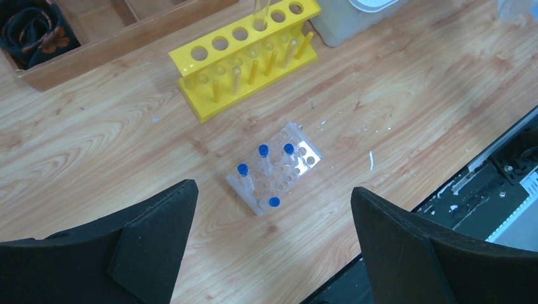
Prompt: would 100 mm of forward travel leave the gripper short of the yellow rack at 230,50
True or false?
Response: true

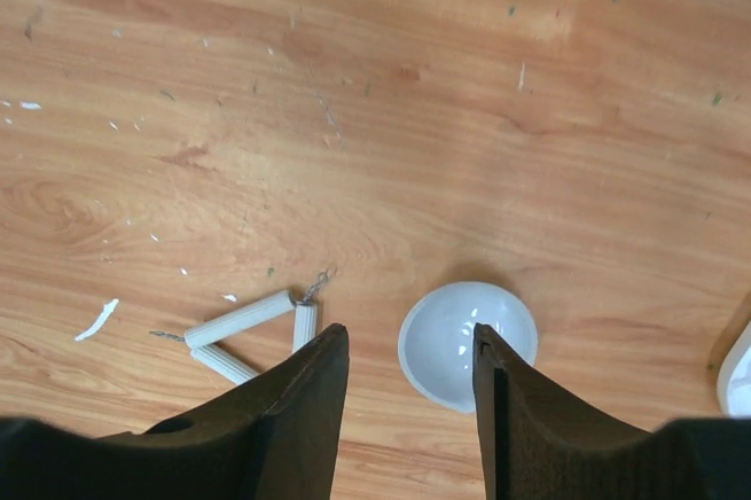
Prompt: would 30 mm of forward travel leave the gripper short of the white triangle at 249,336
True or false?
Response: true

